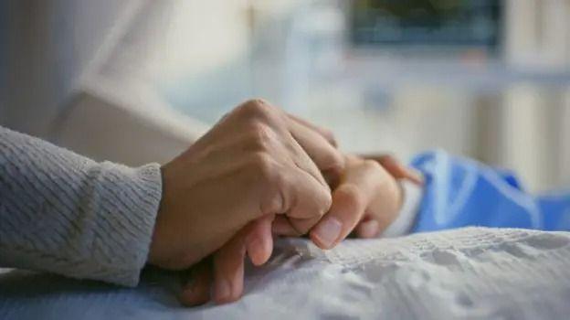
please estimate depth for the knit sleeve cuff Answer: Its depth is about 86.8 centimeters.
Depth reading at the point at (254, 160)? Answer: Roughly 90.6 centimeters from the viewpoint.
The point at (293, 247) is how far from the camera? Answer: It's about 95.1 centimeters away.
